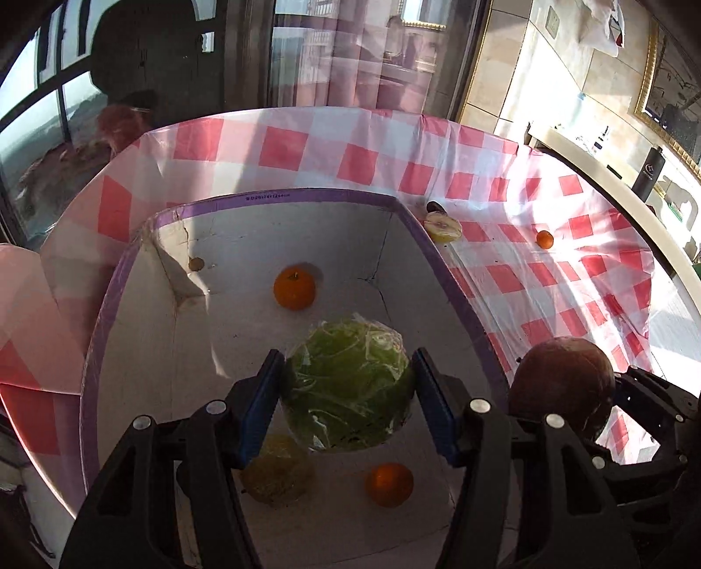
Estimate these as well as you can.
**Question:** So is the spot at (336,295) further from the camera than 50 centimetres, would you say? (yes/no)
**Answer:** no

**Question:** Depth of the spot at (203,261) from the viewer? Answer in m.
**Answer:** 0.248 metres

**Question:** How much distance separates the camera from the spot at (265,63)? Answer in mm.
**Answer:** 264 millimetres

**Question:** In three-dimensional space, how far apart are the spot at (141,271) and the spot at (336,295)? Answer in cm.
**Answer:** 20.4 centimetres

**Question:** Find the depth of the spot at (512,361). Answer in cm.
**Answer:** 27.9 centimetres

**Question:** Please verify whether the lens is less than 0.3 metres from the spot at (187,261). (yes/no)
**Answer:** yes

